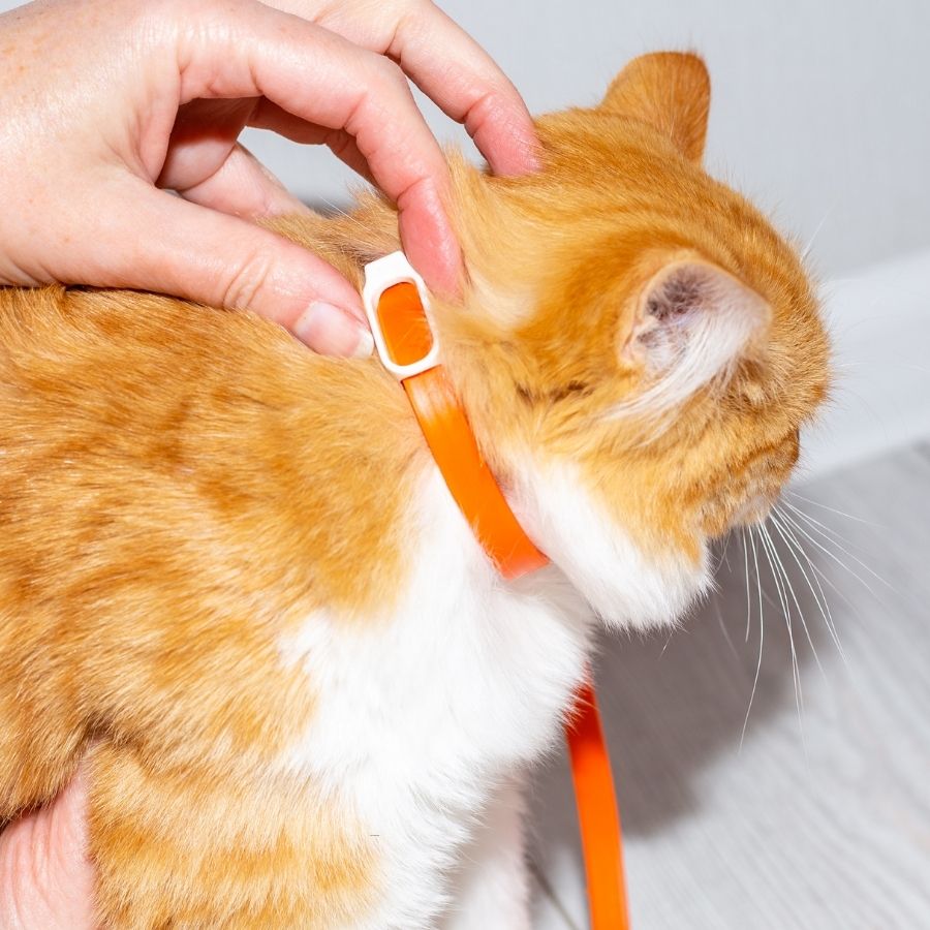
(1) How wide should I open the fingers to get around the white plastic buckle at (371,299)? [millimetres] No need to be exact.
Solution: 11 millimeters
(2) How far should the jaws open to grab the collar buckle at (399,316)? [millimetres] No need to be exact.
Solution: 11 millimeters
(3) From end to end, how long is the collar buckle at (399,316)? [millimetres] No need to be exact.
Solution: 22 millimeters
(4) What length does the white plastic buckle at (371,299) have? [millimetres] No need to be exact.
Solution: 22 millimeters
